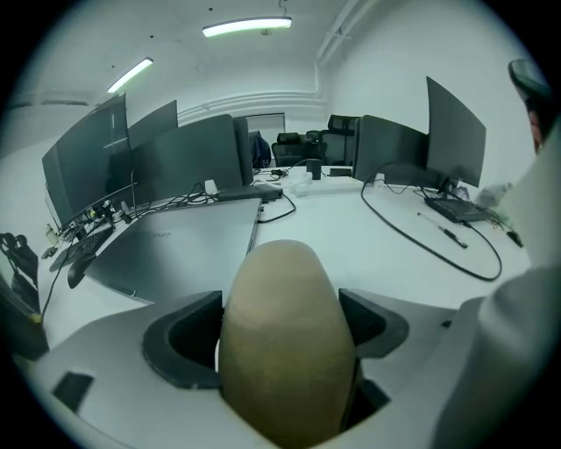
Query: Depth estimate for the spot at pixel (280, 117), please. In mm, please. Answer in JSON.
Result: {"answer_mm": 2628}
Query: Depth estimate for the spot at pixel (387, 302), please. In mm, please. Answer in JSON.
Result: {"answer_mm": 63}
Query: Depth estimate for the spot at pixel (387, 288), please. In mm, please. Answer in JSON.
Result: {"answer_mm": 119}
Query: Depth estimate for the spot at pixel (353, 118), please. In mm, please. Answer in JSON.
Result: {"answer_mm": 902}
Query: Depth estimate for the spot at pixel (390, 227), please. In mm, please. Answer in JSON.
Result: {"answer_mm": 224}
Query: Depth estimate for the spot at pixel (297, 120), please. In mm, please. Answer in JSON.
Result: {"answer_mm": 2583}
